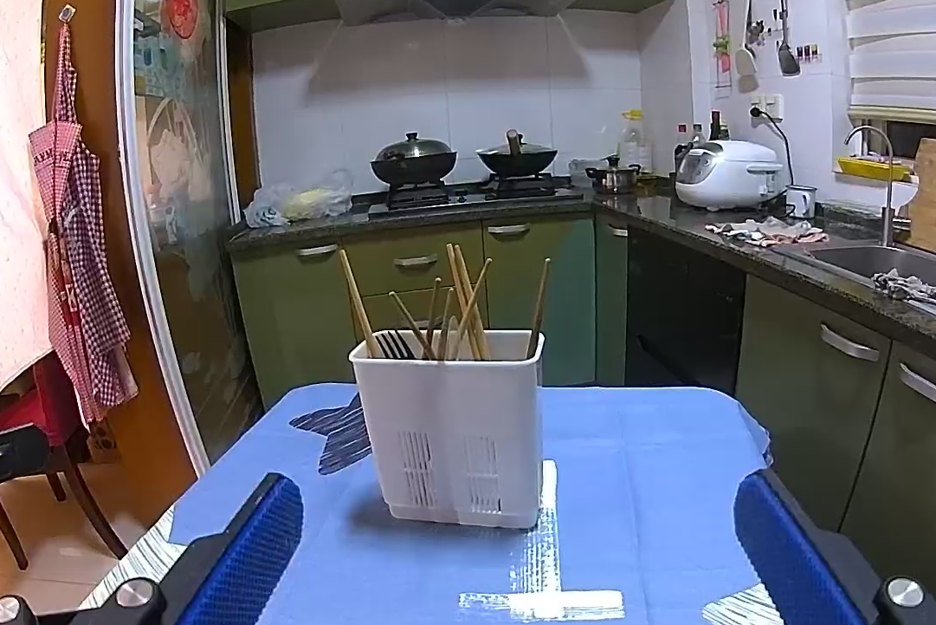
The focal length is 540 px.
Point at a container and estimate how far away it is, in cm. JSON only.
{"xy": [455, 428], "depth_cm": 39.4}
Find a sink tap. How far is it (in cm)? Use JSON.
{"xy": [888, 217], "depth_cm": 101.3}
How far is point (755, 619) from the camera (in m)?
0.31
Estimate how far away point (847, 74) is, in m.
1.23
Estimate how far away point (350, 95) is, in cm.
199.8
